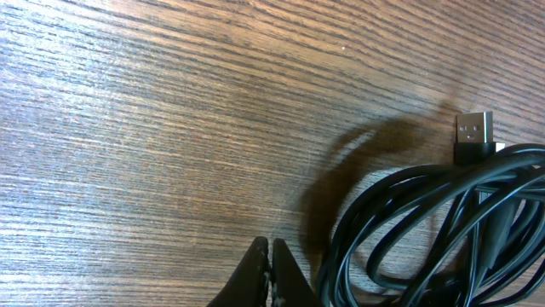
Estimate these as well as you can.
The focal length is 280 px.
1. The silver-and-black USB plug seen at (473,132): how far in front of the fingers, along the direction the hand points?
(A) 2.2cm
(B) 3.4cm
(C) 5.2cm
B
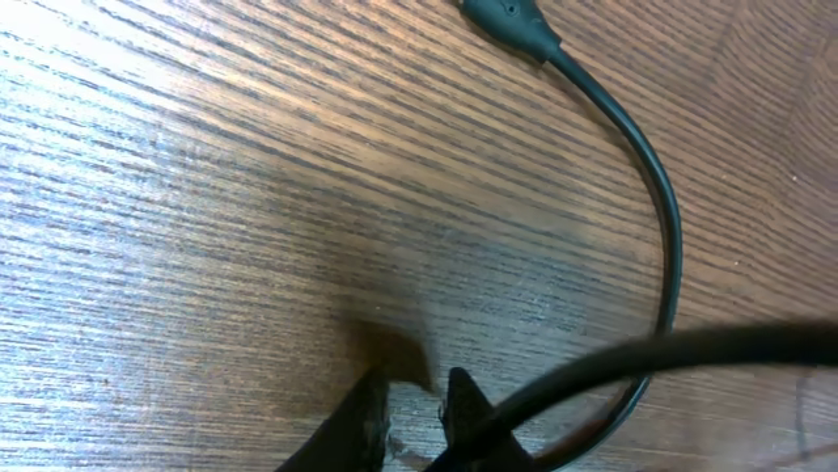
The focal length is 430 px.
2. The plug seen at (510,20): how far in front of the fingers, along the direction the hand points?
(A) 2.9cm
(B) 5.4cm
A
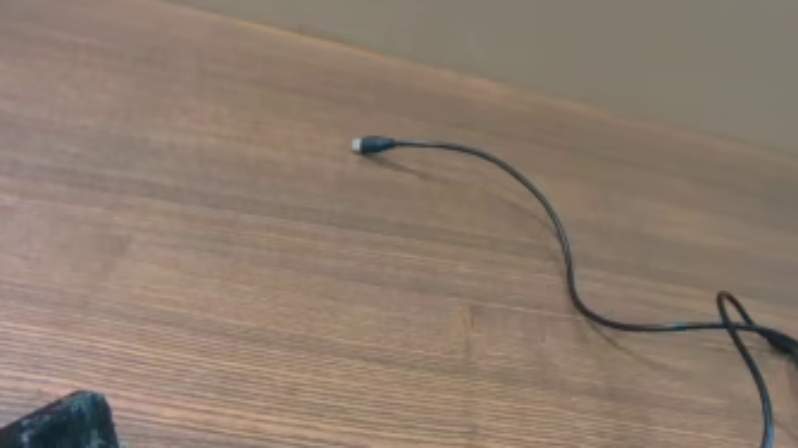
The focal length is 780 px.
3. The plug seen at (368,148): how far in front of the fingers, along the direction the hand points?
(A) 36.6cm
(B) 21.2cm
A
